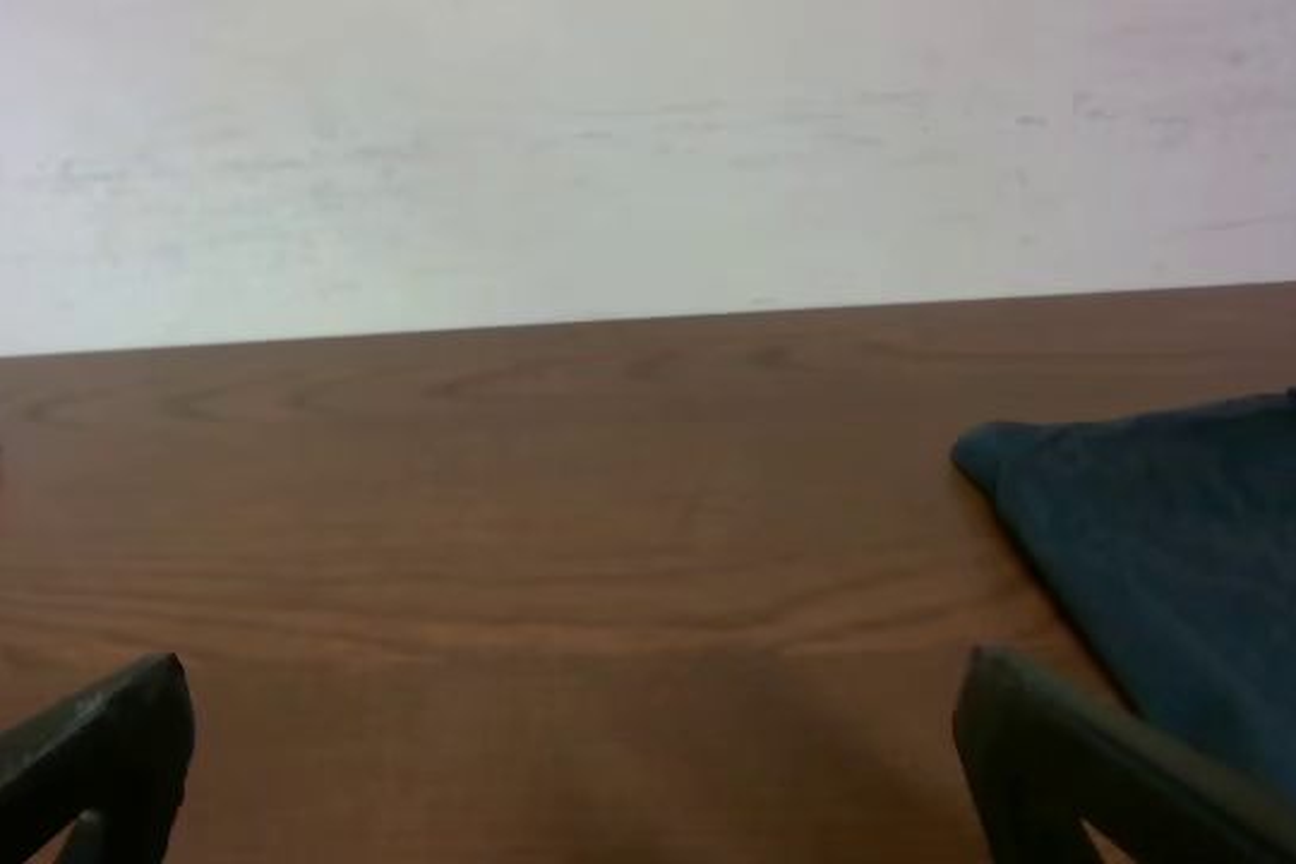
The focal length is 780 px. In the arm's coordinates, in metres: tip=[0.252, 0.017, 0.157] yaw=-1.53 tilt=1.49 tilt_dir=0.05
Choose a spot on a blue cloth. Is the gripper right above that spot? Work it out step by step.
Blue cloth: at (1167, 507)
Where the gripper would land: below the image
Error right in the image ≈ 0.244 m
Error up in the image ≈ 0.210 m
Image right, in the arm's axes = (cos(yaw), sin(yaw)) = (cos(-1.53), sin(-1.53)) = (0.041, -0.999)
Image up, in the arm's axes = (-sin(yaw), cos(yaw)) = (0.999, 0.041)
Move = error right · image right + error up · image up = 0.244 · (0.041, -0.999) + 0.210 · (0.999, 0.041) = (0.220, -0.235) m
New position = tip + move = (0.252, 0.017) + (0.220, -0.235) = (0.472, -0.218) m
Length of the move = √(0.220² + (-0.235)²) = 0.322 m
Lined up (within 0.02 m)? 0.322 ≥ 0.02, so no
